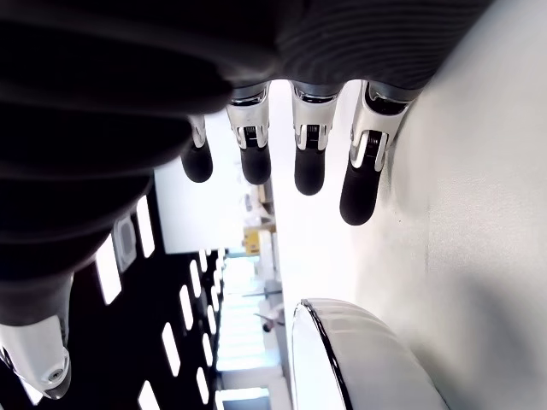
The real-world distance between pixel [540, 253] and pixel [540, 248] is approximately 0.1 cm.
The scene depth at pixel [540, 253] is 5.3 cm.
The distance between the lens and pixel [540, 248] is 5.3 cm.
